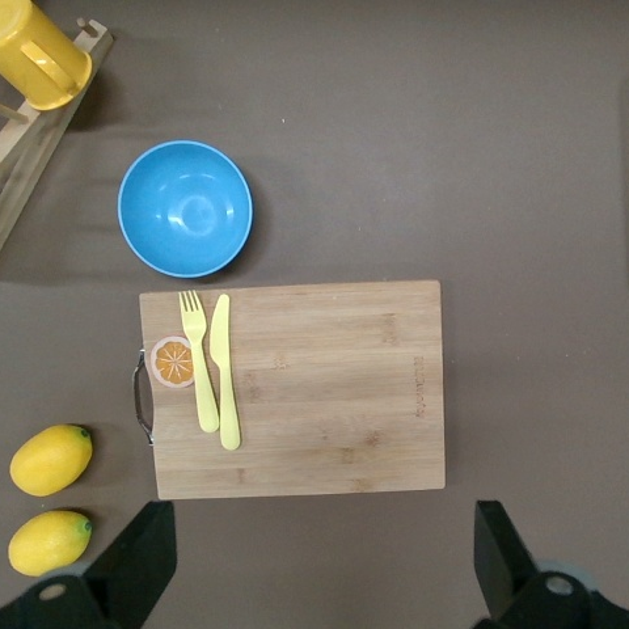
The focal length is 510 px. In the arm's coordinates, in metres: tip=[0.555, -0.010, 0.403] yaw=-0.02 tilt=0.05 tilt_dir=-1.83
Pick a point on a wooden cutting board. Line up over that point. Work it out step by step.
Wooden cutting board: pixel (337, 367)
Spot straight below the gripper: (353, 326)
Gap right in the image ≈ -0.019 m
Gap up in the image ≈ -0.044 m
Image right, in the arm's axes = (cos(yaw), sin(yaw)) = (cos(-0.02), sin(-0.02)) = (1.000, -0.020)
Image up, in the arm's axes = (-sin(yaw), cos(yaw)) = (0.020, 1.000)
Move = gap right * image right + gap up * image up = -0.019 * (1.000, -0.020) + (-0.044) * (0.020, 1.000) = (-0.020, -0.044) m
Goal = tip + move = (0.555, -0.010) + (-0.020, -0.044) = (0.535, -0.054) m
Distance to move = sqrt((-0.020)^2 + (-0.044)^2) = 0.048 m
Already lined up (within 0.02 m)? 0.048 >= 0.02, so no
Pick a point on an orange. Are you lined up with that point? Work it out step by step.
Orange: pixel (172, 363)
Spot straight below the gripper: (353, 326)
Gap right in the image ≈ -0.200 m
Gap up in the image ≈ -0.036 m
Image right, in the arm's axes = (cos(yaw), sin(yaw)) = (cos(-0.02), sin(-0.02)) = (1.000, -0.020)
Image up, in the arm's axes = (-sin(yaw), cos(yaw)) = (0.020, 1.000)
Move = gap right * image right + gap up * image up = -0.200 * (1.000, -0.020) + (-0.036) * (0.020, 1.000) = (-0.201, -0.032) m
Goal = tip + move = (0.555, -0.010) + (-0.201, -0.032) = (0.354, -0.042) m
Distance to move = sqrt((-0.201)^2 + (-0.032)^2) = 0.204 m
Lined up (within 0.02 m)? 0.204 >= 0.02, so no
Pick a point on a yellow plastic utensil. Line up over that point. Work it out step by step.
Yellow plastic utensil: pixel (189, 300)
Spot straight below the gripper: (353, 326)
Gap right in the image ≈ -0.178 m
Gap up in the image ≈ 0.032 m
Image right, in the arm's axes = (cos(yaw), sin(yaw)) = (cos(-0.02), sin(-0.02)) = (1.000, -0.020)
Image up, in the arm's axes = (-sin(yaw), cos(yaw)) = (0.020, 1.000)
Move = gap right * image right + gap up * image up = -0.178 * (1.000, -0.020) + 0.032 * (0.020, 1.000) = (-0.177, 0.036) m
Goal = tip + move = (0.555, -0.010) + (-0.177, 0.036) = (0.378, 0.026) m
Distance to move = sqrt((-0.177)^2 + 0.036^2) = 0.181 m
Already lined up (within 0.02 m)? 0.181 >= 0.02, so no
